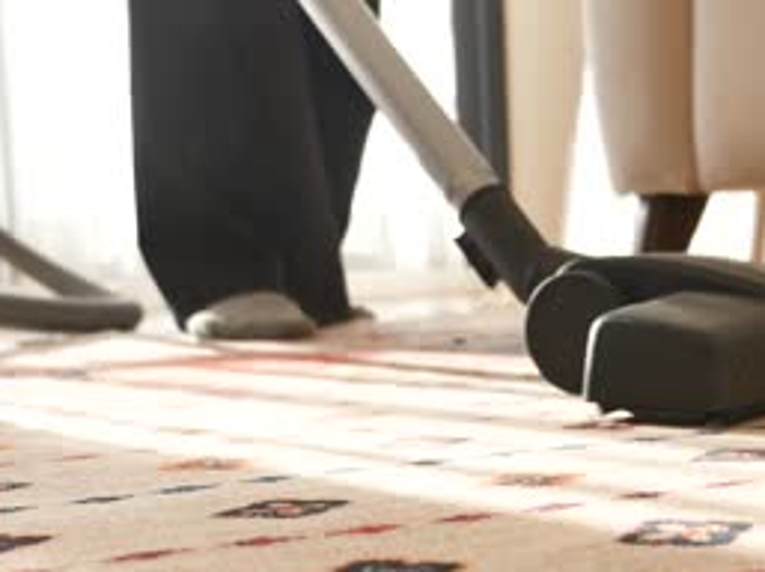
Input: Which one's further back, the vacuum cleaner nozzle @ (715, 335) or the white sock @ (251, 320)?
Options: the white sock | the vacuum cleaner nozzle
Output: the white sock
